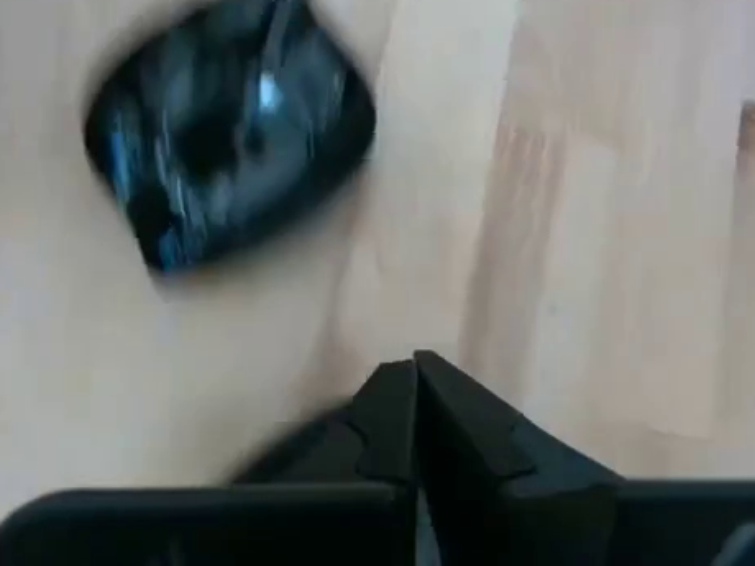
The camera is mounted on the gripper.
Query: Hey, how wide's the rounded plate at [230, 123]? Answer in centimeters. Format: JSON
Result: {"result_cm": 8.0}
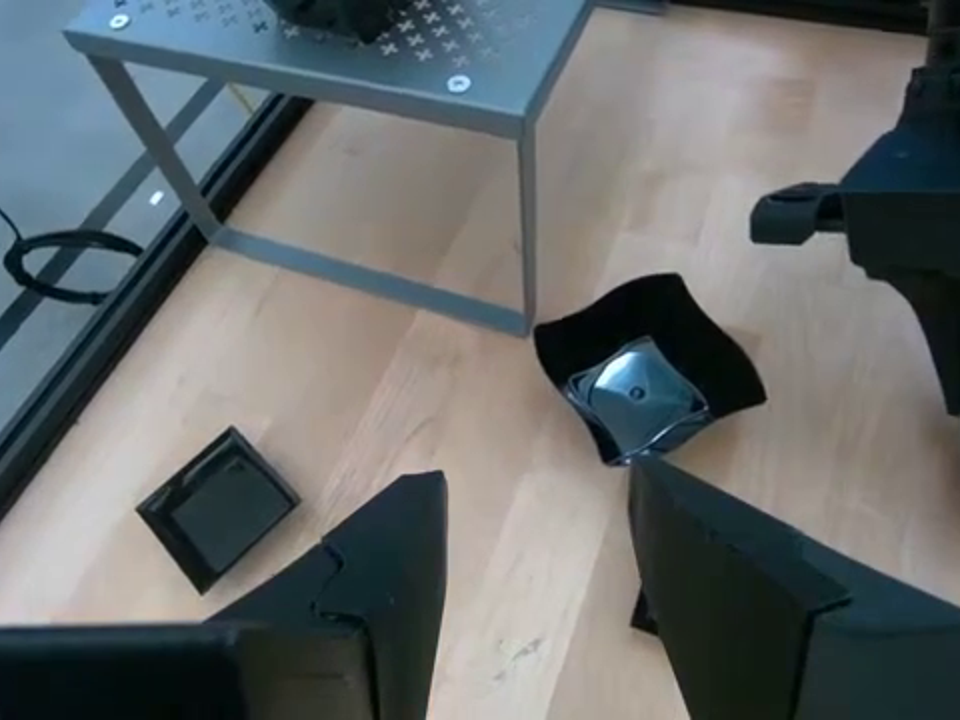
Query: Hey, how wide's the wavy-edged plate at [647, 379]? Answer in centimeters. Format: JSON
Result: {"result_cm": 8.2}
